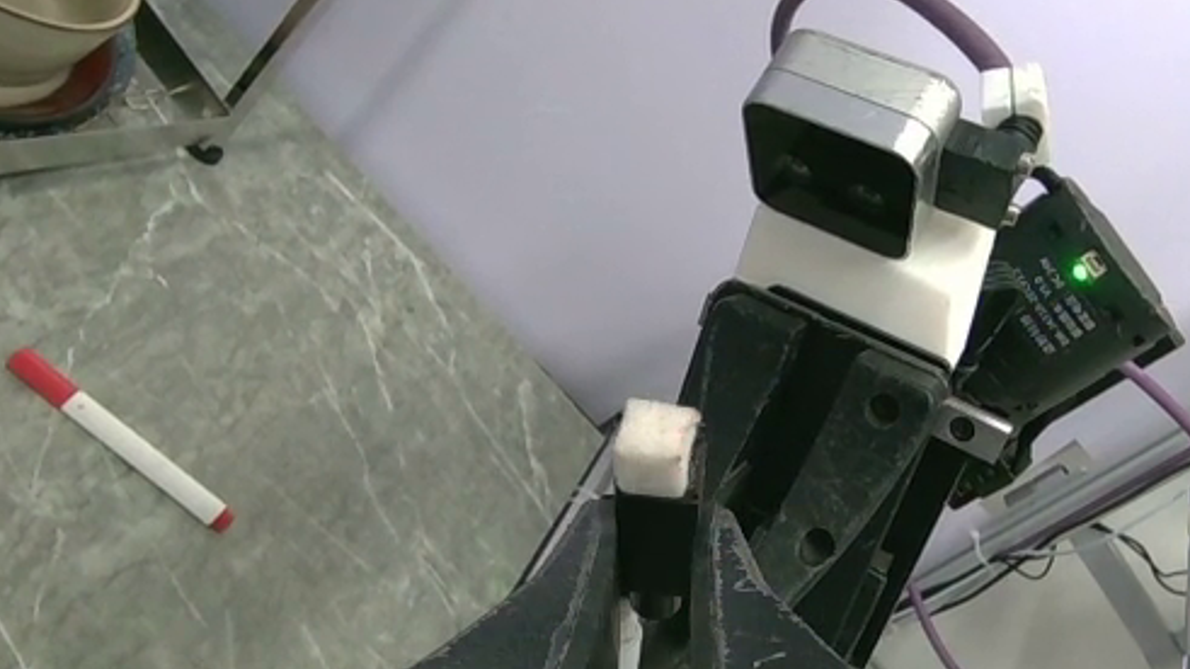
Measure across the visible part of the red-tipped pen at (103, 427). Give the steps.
Real size ~ 12.5 cm
Opposite edges: (12, 354), (228, 526)
Size in pixels = sqrt((228 - 12)**2 + (526 - 354)**2) = 276 px
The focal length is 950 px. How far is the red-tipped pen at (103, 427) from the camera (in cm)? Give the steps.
Depth = focal length * real size / size in pixels = 950 * 12.5 / 276 = 43.0 cm
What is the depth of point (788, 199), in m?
0.228
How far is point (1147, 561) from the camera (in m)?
0.845
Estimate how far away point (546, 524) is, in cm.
69.5
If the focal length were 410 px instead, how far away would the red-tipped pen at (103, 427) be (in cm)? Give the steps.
Depth = focal length * real size / size in pixels = 410 * 12.5 / 276 = 18.6 cm
